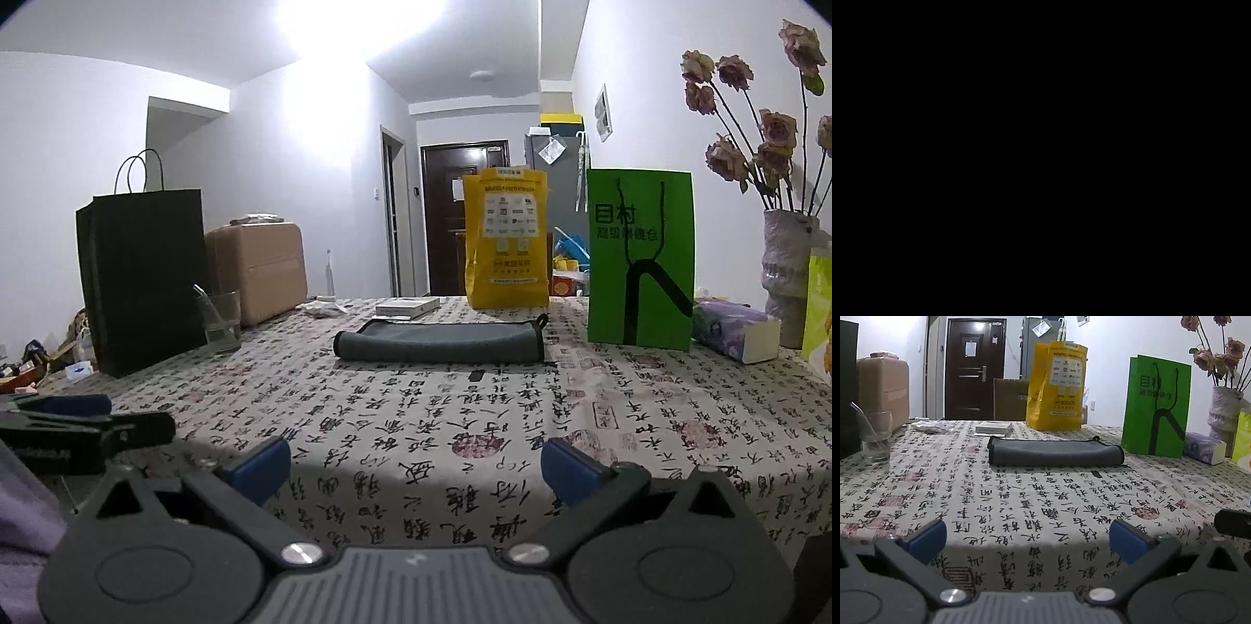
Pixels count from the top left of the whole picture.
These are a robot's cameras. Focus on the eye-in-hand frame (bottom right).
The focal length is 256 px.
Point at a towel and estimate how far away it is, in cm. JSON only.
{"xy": [1056, 455], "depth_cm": 51.3}
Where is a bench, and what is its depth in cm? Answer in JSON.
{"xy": [996, 501], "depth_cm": 36.1}
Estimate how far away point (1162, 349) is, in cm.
118.7
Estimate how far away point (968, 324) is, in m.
4.464
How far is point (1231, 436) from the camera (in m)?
0.657
